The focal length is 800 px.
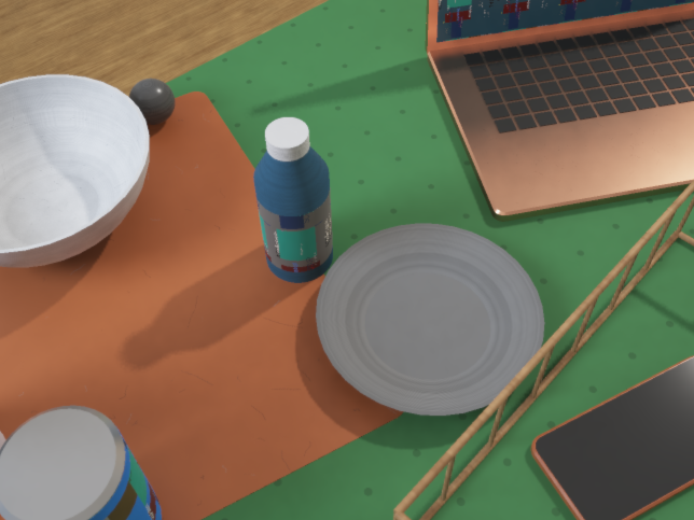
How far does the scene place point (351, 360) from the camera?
0.58m

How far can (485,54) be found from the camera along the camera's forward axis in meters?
0.78

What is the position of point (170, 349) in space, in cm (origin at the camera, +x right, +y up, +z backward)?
(-13.4, -6.8, -60.4)

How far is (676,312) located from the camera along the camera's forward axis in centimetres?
61.8

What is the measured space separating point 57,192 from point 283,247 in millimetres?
234

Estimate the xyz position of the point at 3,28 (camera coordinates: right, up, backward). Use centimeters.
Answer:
(-95.6, 64.5, -217.4)

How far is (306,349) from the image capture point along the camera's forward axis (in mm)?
602

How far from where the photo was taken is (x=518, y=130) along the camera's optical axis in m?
0.72

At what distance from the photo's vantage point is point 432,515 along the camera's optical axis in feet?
1.72

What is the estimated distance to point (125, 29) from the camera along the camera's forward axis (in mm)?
2161

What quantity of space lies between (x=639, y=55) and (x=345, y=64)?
286mm

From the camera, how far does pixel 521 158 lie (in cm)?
70.0

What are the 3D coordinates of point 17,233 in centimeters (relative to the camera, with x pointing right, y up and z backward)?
(-28.0, 2.3, -66.8)

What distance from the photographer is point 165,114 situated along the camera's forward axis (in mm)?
730
